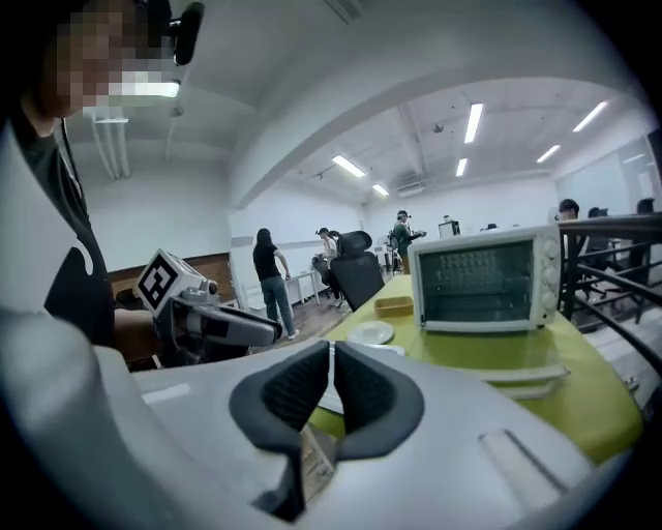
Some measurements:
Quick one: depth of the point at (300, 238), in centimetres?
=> I'd say 350.6 centimetres.
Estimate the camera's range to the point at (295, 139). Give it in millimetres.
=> The camera is 1304 millimetres from the point at (295, 139).
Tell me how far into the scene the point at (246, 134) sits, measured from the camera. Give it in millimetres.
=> It's 1742 millimetres away.
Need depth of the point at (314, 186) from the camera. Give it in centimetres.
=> Somewhere near 392.3 centimetres.
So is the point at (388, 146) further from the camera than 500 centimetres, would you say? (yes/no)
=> no
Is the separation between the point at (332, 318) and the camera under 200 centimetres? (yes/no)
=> no
